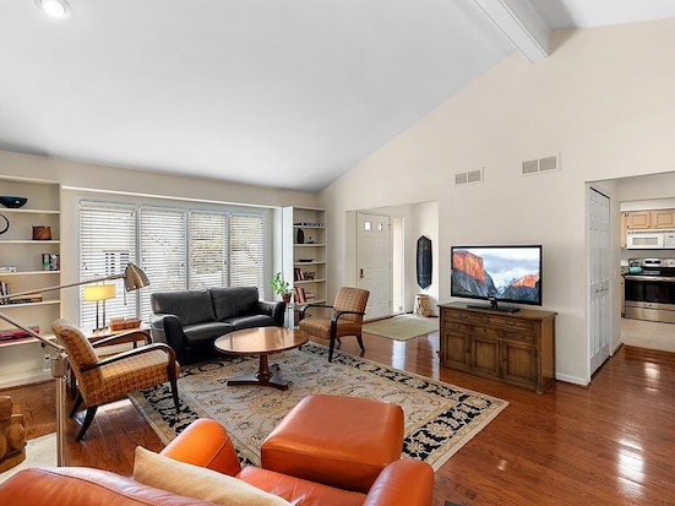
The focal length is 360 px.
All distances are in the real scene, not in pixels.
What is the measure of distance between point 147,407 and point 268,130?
3334 millimetres

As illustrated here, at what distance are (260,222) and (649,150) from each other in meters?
5.40

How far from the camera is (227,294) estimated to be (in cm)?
522

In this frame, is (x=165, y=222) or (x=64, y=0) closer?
(x=64, y=0)

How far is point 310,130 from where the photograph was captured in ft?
15.6

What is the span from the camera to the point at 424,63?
3.93 metres

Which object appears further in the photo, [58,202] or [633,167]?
[58,202]

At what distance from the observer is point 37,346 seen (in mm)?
4150

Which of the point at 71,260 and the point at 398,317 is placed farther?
the point at 398,317

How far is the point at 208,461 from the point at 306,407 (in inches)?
30.5

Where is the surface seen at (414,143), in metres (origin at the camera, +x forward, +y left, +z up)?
(5.16, -1.12, 1.58)

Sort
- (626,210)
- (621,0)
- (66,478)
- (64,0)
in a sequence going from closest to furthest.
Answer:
(66,478), (64,0), (621,0), (626,210)

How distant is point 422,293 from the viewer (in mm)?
7940

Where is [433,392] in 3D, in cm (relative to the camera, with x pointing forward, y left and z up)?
(349, -94, -137)

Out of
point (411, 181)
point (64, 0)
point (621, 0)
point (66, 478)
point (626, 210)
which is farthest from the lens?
point (626, 210)

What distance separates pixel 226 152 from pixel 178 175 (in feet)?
3.10

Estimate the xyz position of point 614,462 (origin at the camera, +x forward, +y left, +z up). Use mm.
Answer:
(2357, -1848, -1397)

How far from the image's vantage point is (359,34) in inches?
133

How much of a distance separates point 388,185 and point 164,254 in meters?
3.56

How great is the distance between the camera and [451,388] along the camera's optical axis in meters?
3.59

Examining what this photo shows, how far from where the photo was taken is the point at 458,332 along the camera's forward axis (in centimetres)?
413

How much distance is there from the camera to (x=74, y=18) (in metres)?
2.66

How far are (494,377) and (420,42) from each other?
3.58 meters
